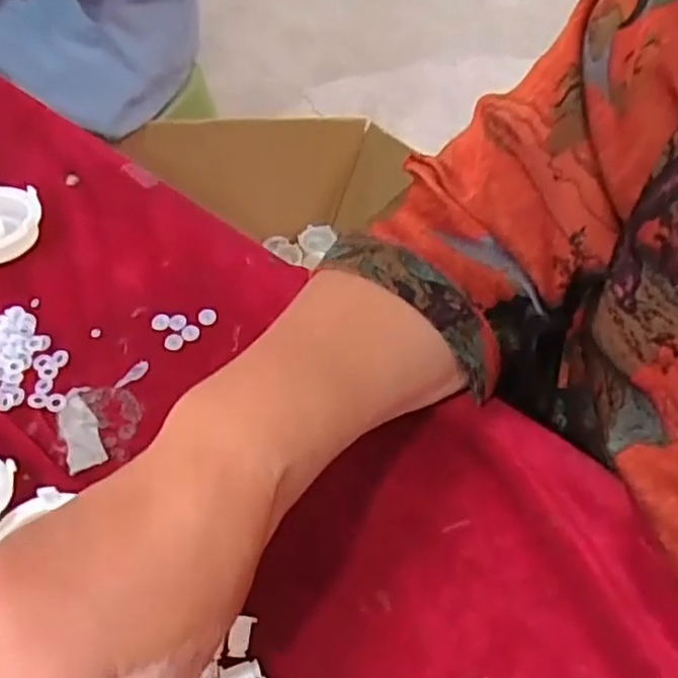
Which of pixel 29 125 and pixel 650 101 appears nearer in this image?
pixel 650 101

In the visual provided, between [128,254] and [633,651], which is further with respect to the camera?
[128,254]

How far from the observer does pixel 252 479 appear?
0.21 m

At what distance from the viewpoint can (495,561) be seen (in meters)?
0.28

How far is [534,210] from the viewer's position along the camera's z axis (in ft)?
0.94

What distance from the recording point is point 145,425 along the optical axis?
0.32 meters

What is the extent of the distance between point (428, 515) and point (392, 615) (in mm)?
47

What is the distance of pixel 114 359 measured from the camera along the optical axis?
34.2 cm

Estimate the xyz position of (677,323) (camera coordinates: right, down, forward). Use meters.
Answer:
(0.126, -0.005, 0.248)

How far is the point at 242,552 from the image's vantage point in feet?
0.68

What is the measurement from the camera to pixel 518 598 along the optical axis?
0.886 feet

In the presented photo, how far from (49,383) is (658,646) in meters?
0.30

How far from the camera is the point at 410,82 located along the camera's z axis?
148.0 cm

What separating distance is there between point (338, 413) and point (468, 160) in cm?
13.4

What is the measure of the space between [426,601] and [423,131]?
126.5cm

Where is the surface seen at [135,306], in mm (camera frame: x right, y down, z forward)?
(-111, -17, 360)

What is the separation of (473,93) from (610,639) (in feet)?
4.66

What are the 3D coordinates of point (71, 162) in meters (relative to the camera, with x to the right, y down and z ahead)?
(-0.170, -0.111, 0.427)

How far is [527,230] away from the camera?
29.2 centimetres

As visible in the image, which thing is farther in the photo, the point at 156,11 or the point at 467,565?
the point at 156,11

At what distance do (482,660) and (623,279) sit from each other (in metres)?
0.16

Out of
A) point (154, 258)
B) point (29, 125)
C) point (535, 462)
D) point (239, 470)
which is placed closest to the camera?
point (239, 470)

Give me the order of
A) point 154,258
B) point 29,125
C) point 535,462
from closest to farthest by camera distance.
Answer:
point 535,462, point 154,258, point 29,125
